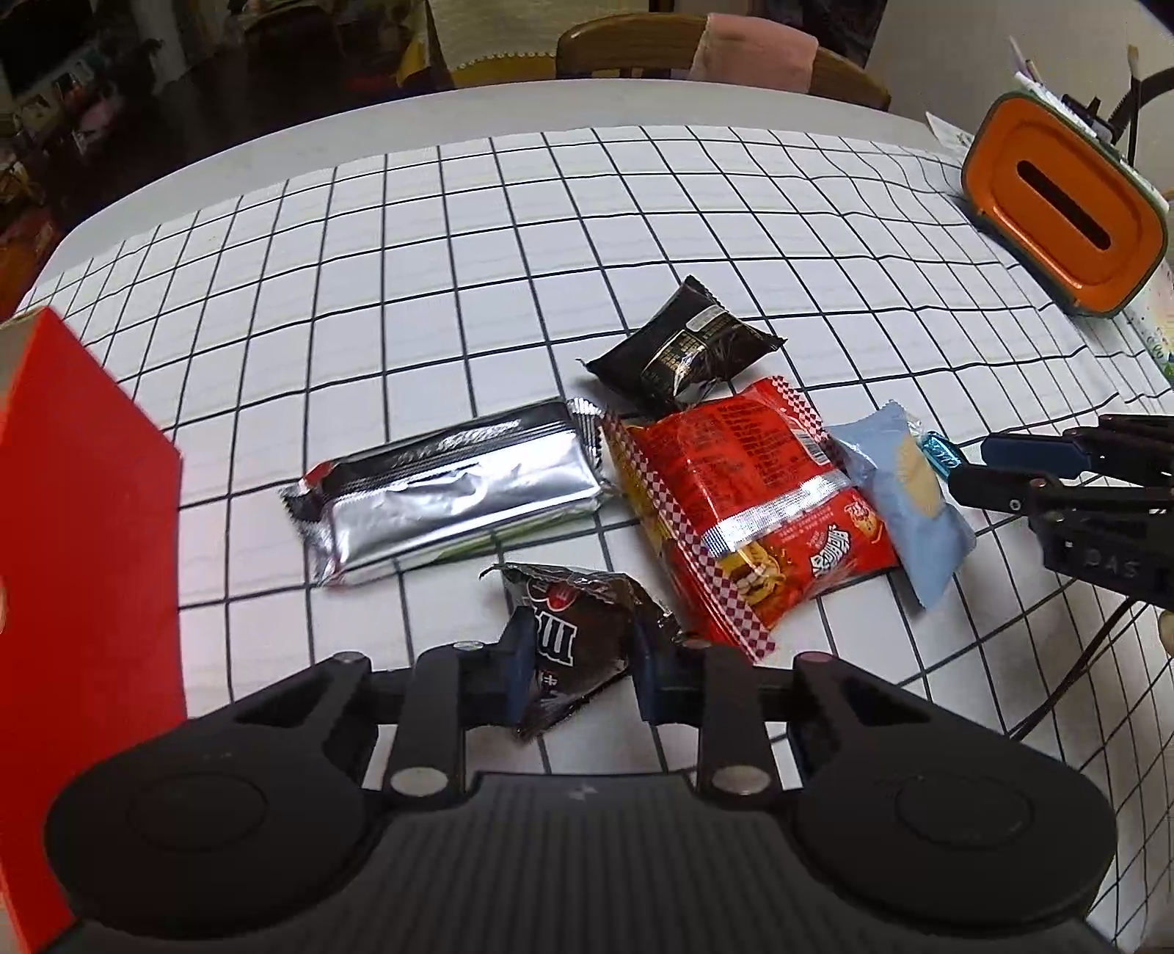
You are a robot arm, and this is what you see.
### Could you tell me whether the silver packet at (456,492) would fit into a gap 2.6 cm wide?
No.

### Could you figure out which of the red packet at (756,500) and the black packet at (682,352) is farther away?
The black packet.

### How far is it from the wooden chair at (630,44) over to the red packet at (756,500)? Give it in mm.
Approximately 629 mm.

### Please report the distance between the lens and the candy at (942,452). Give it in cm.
Approximately 22.5 cm.

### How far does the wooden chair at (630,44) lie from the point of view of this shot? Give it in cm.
Approximately 50.1 cm.

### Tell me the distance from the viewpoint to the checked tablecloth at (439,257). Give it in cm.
Approximately 27.8 cm.

